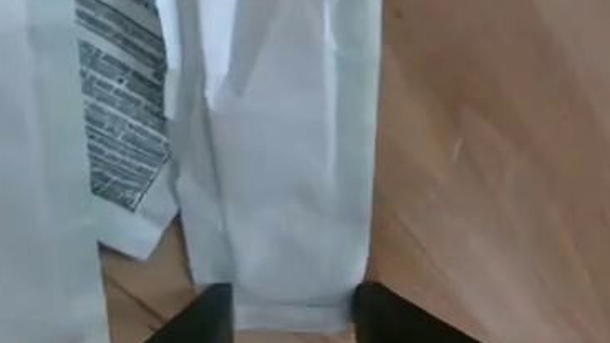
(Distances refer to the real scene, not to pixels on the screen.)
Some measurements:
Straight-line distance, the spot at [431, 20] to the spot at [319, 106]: 2.2 cm.
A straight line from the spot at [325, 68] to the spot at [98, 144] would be 3.8 cm long.
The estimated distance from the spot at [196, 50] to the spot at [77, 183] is 2.8 cm.
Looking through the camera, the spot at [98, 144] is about 8.3 cm away.
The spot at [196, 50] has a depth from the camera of 8.4 cm.
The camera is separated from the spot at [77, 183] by 7.9 cm.
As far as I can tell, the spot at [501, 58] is 9.4 cm from the camera.
